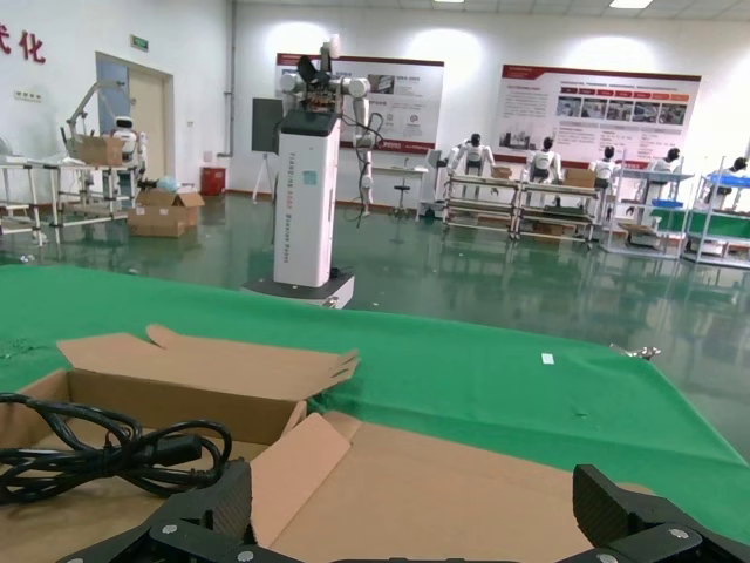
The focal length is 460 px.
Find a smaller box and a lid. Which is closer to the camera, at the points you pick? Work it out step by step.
Smaller box: at (97, 151), depth: about 466.2 cm
Lid: at (240, 368), depth: about 54.5 cm
Comparison: 54.5 < 466.2
Closer: lid
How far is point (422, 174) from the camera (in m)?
6.637
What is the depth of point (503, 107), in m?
6.393
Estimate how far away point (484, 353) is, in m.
0.698
